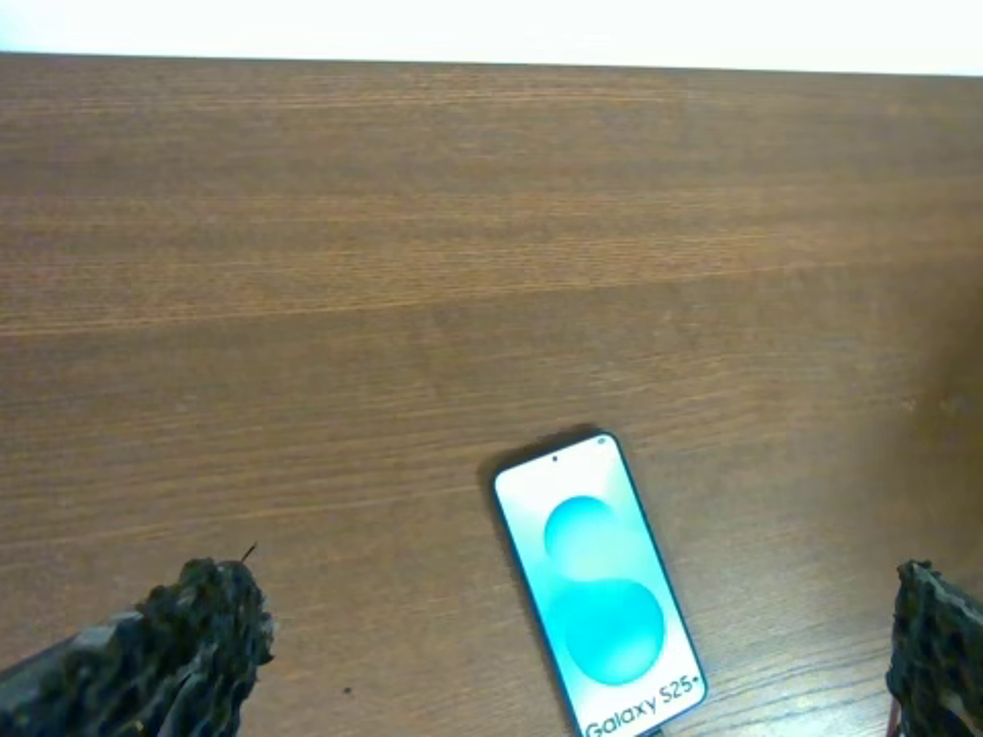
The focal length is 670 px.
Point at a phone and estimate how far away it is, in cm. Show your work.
Position in the image: (619, 643)
Edges: (536, 612), (663, 565)
Size in pixels = sqrt((663 - 536)^2 + (612 - 565)^2) = 135 px
Real size: about 7.4 cm
Distance = focal length * real size / size in pixels = 670 * 7.4 / 135 = 36.7 cm
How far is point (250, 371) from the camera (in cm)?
33.8
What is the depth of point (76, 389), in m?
0.314
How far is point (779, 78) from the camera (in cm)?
47.2
